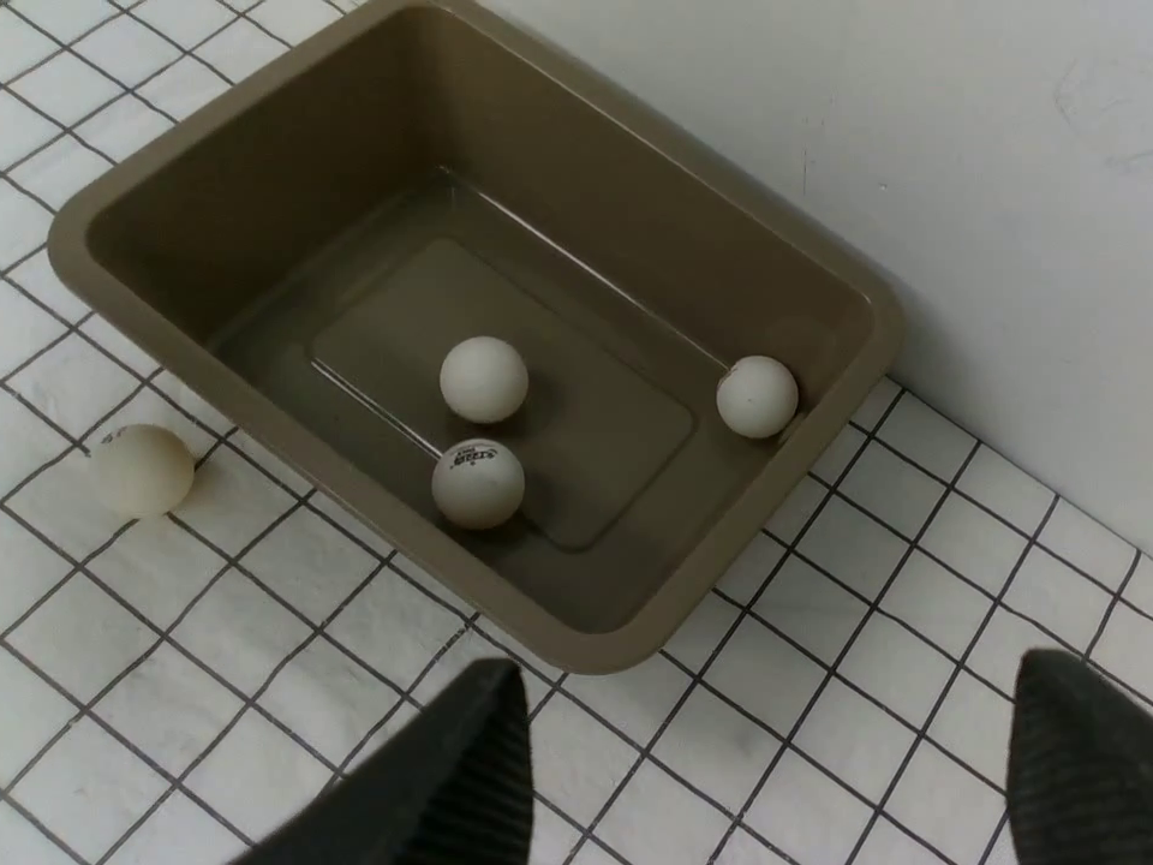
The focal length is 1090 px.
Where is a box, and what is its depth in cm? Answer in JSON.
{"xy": [308, 155], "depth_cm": 52.6}
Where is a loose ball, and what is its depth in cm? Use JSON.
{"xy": [143, 470], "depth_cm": 46.5}
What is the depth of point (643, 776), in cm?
46.4
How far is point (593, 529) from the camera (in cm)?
51.3
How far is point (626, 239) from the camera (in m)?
0.559
